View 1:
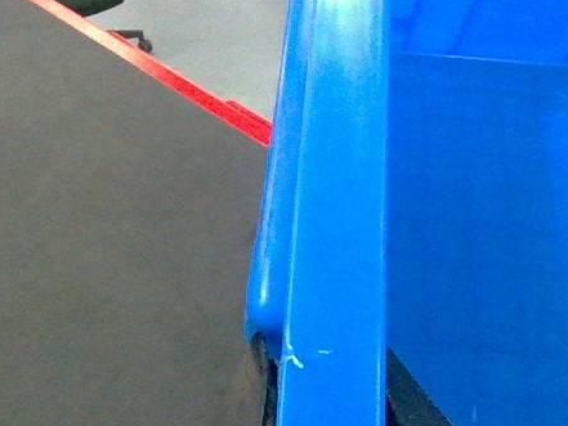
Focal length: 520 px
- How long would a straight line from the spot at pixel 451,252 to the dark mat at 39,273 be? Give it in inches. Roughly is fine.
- ~15 inches
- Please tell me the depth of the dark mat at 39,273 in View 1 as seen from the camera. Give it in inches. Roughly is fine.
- ~18 inches
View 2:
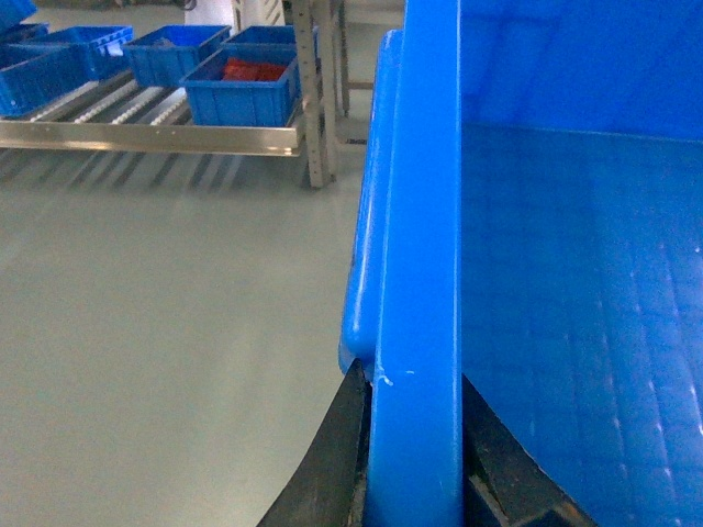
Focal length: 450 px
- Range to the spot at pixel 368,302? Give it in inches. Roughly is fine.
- ~3 inches
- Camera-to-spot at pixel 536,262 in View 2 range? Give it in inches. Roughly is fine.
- ~10 inches
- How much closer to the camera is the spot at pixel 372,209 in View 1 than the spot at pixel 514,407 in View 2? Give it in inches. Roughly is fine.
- 6 inches
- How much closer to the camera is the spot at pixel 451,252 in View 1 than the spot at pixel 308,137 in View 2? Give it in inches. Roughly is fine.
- 53 inches
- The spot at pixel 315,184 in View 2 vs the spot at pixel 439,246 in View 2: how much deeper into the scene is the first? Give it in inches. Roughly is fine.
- ~66 inches
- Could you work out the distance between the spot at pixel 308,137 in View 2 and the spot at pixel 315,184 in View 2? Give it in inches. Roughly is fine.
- ~8 inches
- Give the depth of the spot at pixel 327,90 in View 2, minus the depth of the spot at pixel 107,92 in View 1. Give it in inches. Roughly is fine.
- 35 inches
